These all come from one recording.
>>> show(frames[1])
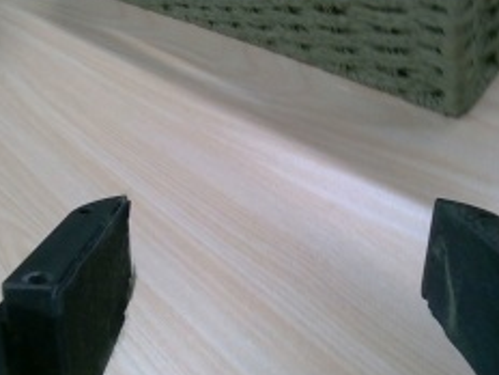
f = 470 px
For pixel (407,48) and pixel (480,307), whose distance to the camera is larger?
pixel (407,48)
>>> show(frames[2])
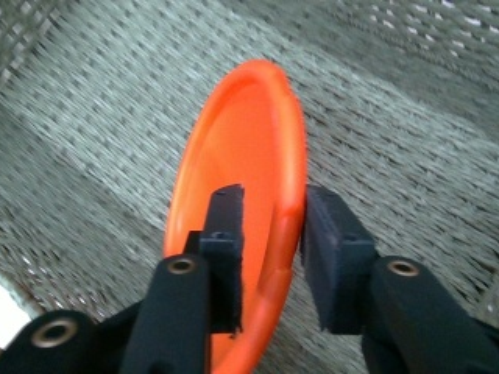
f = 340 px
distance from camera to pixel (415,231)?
It's 20.2 centimeters away.
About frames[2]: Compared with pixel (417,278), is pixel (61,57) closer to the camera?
No
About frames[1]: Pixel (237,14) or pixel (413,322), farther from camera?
Farther: pixel (237,14)
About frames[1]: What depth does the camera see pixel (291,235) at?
Its depth is about 20.8 centimeters.
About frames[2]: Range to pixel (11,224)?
23.1 centimeters.
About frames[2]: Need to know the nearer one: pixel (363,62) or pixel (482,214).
Going with pixel (482,214).
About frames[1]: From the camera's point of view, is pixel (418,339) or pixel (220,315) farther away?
Pixel (220,315) is the farther one.
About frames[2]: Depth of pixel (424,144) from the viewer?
Pixel (424,144) sits about 21.1 centimeters away.
